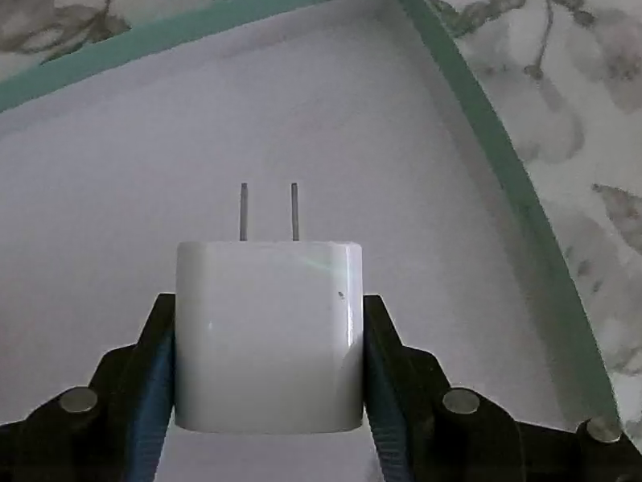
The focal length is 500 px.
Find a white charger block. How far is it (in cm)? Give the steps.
Location: (265, 315)
Edge pixels: (175, 337), (361, 337)
Size in pixels = 361 − 175 = 186 px
Actual size ≈ 3.9 cm
Distance = focal length × actual size ÷ size in pixels = 500 × 3.9 ÷ 186 = 10.5 cm
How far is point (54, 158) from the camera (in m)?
0.180
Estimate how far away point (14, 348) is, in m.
0.156
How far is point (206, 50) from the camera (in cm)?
18.6
